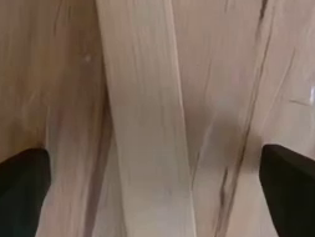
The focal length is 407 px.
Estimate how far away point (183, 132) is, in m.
0.102
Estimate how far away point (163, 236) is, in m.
0.110
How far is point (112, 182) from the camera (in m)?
0.108
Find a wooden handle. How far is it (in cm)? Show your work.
Position in the image: (137, 104)
Edges: (108, 94), (181, 86)
Size in pixels = √((181 - 108)² + (94 - 86)²) = 73 px
Real size ≈ 1.8 cm
Distance = focal length · real size / size in pixels = 407 · 1.8 / 73 = 10.0 cm
